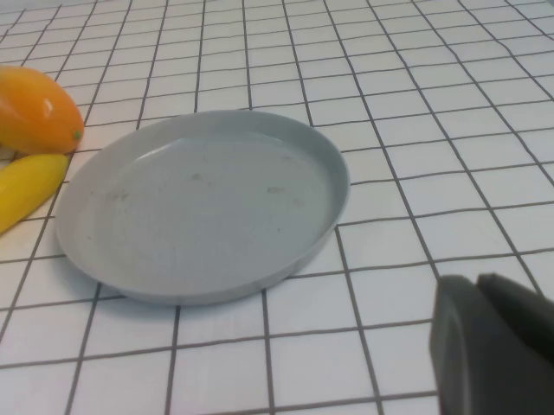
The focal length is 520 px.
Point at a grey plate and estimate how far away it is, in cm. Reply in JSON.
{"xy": [203, 203], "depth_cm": 36.0}
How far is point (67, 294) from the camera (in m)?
0.313
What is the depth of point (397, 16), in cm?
56.3
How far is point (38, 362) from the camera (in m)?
0.279
